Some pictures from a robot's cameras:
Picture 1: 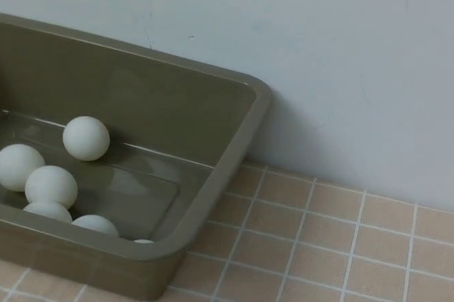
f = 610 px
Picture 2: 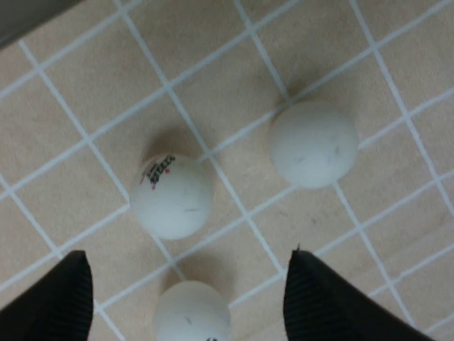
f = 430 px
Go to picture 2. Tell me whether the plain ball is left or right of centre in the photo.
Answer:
right
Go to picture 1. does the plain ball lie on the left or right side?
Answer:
left
